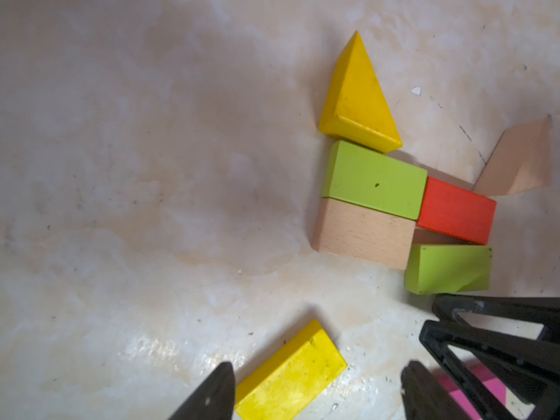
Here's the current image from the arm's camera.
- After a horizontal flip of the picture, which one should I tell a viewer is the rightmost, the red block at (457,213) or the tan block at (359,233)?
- the tan block
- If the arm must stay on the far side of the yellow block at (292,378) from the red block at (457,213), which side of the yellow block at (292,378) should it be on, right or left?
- left
